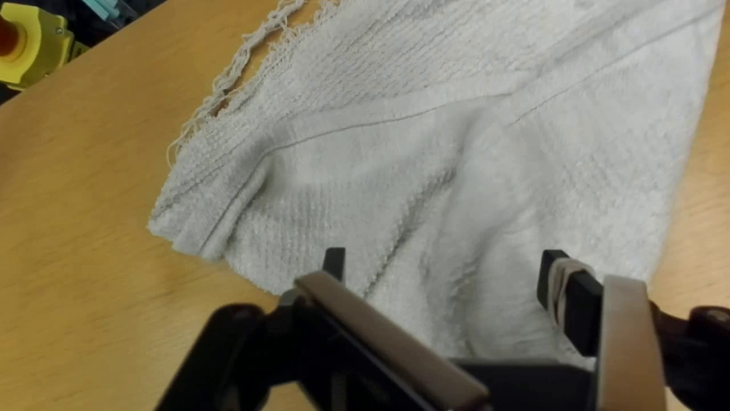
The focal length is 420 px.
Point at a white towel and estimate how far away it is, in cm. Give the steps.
Position in the image: (449, 136)
Edge pixels: (167, 180), (677, 180)
Span in the image = 677 - 167 = 510 px
Real span ~ 28.2 cm
Distance = focal length * real span / span in the image = 420 * 28.2 / 510 = 23.2 cm
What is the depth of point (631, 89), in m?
0.200
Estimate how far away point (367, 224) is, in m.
0.234
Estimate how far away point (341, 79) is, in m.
0.253
